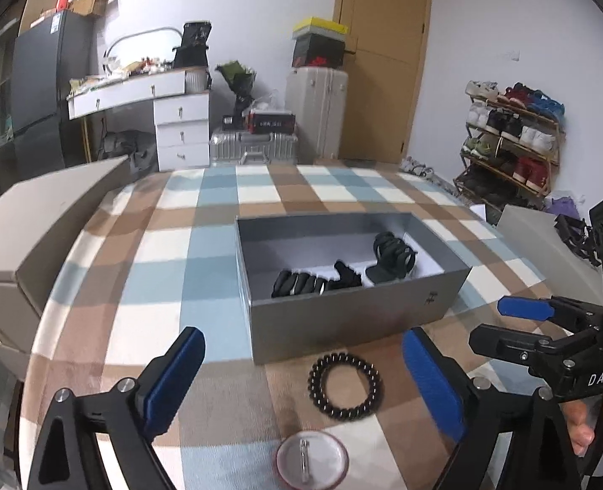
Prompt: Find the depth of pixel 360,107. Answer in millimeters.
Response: 1938 millimeters

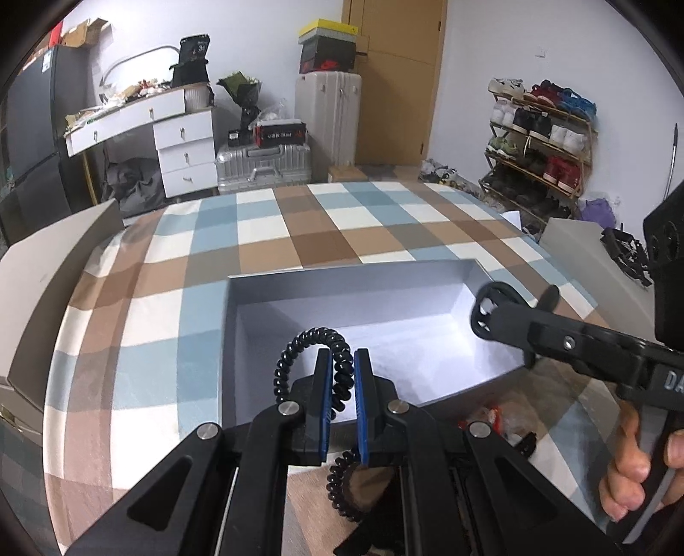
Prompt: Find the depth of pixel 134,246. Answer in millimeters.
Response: 275 millimeters

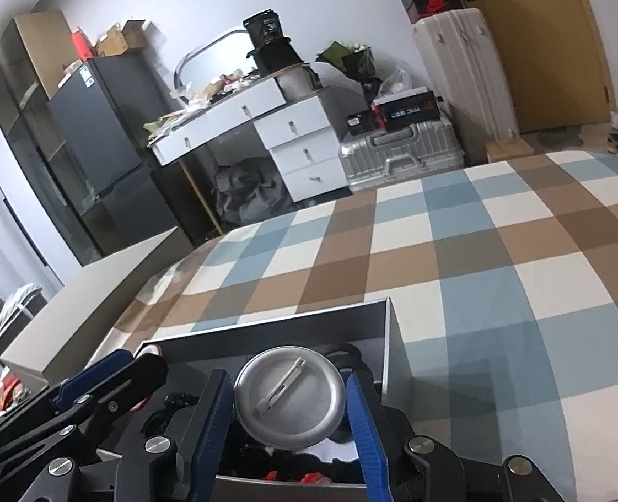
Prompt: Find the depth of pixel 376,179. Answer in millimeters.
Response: 1302 millimeters

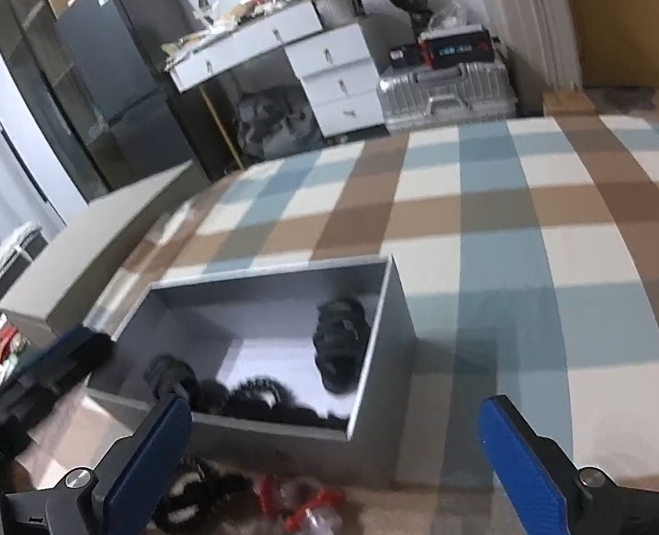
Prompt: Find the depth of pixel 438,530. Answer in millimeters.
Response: 131 millimeters

